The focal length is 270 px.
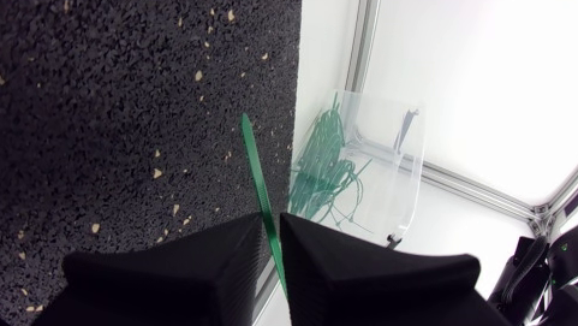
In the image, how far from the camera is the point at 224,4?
0.112 meters

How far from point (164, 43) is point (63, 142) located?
53mm

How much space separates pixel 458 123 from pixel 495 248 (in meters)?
0.376

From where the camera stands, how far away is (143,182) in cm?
11.0

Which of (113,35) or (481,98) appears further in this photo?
(481,98)

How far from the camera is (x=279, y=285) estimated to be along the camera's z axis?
532 millimetres

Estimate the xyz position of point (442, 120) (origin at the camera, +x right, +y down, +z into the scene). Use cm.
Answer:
(39.0, -10.0, 60.7)

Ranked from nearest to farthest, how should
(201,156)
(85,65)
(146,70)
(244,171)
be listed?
1. (85,65)
2. (146,70)
3. (201,156)
4. (244,171)

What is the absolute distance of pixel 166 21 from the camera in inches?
3.40

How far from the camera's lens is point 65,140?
0.214ft

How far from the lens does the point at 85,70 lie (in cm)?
6.4

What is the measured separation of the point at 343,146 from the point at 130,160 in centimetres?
33.5

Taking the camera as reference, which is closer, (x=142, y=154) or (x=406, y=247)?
(x=142, y=154)

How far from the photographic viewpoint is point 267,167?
262mm

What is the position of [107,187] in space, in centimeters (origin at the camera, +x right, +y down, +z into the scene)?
(-7.0, 1.0, 9.0)

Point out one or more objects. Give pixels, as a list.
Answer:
- transparent bin (388, 189)

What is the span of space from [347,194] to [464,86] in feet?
1.405

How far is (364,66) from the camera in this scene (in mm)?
573
